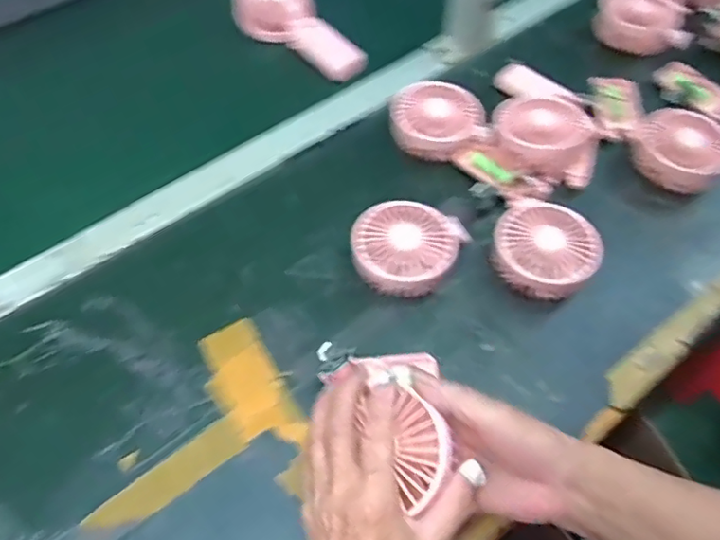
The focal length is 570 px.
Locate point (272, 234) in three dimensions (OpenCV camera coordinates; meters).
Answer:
(-0.088, -0.036, 0.580)

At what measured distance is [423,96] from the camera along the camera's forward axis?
24.28 inches

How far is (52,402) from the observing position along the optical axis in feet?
1.55

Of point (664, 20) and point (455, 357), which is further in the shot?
point (664, 20)

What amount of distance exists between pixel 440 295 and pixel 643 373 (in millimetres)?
185

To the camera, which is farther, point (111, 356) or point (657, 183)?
point (657, 183)

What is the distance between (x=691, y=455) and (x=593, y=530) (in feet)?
3.10

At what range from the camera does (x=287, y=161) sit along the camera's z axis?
616 millimetres

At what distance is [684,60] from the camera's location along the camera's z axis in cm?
68.6

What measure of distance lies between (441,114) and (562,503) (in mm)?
397

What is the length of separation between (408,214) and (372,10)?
0.46m

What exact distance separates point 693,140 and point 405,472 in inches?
18.68

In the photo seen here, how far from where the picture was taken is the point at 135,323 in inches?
20.21

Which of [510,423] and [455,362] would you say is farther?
[455,362]

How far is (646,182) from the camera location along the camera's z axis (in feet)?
1.98

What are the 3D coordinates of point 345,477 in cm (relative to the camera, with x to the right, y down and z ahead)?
(-0.8, 12.0, 33.3)

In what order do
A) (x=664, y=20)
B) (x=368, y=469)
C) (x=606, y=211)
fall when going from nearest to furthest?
(x=368, y=469) < (x=606, y=211) < (x=664, y=20)

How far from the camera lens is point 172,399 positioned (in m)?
0.47

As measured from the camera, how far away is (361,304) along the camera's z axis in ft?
1.73

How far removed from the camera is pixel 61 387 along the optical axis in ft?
1.57

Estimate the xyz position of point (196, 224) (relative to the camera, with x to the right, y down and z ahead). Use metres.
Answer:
(-0.159, -0.045, 0.562)

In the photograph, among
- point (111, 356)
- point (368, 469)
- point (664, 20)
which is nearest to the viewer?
point (368, 469)

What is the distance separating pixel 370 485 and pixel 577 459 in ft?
0.44
